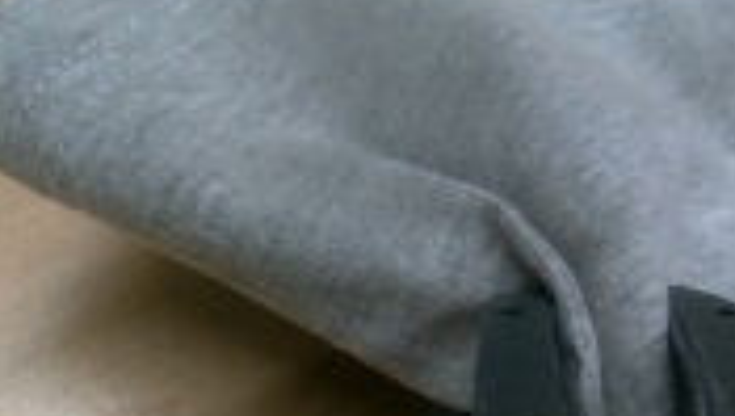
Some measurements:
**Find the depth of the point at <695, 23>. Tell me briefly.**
17.5 cm, roughly.

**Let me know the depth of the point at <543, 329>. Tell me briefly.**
I'd estimate 9.2 cm.

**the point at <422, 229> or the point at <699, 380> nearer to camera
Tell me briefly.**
The point at <699, 380> is the nearer one.

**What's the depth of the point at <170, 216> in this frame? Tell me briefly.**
Estimated at 10.7 cm.

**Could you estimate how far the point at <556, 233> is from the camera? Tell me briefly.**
10.1 cm from the camera.

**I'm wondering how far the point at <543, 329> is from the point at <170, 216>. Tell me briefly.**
About 4.4 cm apart.

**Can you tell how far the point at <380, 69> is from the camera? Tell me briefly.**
Maybe 12.0 cm.

